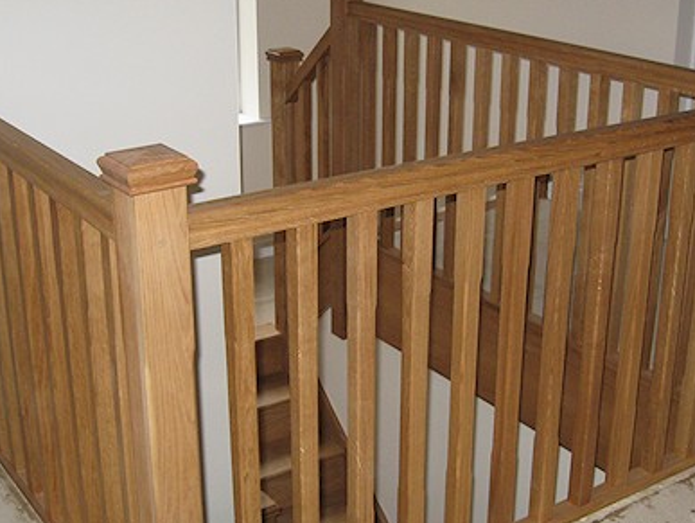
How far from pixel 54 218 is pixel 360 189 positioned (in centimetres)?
68

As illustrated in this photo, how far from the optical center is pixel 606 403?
323 centimetres

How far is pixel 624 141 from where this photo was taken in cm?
223

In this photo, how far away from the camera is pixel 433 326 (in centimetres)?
382

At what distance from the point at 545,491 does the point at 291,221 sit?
0.98 metres

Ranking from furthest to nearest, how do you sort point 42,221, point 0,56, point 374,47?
point 374,47 → point 0,56 → point 42,221

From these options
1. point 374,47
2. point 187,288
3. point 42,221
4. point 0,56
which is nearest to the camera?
point 187,288

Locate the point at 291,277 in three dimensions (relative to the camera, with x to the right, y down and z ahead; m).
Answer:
(-0.09, 0.03, 1.90)

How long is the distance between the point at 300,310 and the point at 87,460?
0.61m

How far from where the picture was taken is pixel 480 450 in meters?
4.31

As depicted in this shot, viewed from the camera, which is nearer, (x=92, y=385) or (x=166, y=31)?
(x=92, y=385)

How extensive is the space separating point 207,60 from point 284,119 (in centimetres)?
117

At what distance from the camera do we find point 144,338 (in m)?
1.76

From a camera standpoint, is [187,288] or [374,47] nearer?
[187,288]

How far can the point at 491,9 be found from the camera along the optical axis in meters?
5.16

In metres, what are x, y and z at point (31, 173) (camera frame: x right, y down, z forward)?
(-0.57, -0.16, 2.05)

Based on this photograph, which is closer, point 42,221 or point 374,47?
point 42,221

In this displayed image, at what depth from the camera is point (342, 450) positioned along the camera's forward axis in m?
4.71

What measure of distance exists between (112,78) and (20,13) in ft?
0.97

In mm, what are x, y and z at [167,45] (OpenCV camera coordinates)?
(-493, -591, 3111)

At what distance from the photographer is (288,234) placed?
189cm

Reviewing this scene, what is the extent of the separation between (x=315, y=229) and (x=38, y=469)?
108 centimetres

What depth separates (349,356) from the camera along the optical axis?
206 centimetres
